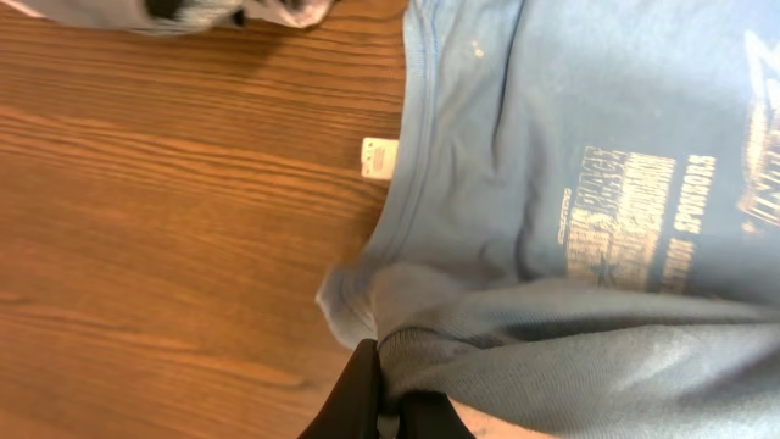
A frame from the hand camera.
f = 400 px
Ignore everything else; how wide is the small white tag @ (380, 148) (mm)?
About 23 millimetres.

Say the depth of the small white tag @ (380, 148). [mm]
About 262 millimetres.

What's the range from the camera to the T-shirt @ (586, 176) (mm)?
About 239 millimetres.

